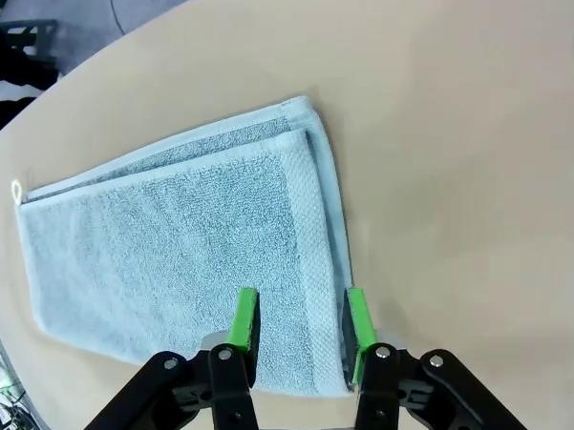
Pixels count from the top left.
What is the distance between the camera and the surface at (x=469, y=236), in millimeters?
about 156 millimeters
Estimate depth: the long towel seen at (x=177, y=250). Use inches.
about 9.1 inches
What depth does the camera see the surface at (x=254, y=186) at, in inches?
about 7.7 inches
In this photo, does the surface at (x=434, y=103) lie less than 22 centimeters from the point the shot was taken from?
yes
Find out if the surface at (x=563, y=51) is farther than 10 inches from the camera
no
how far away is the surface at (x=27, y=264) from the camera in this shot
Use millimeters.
about 338 millimeters
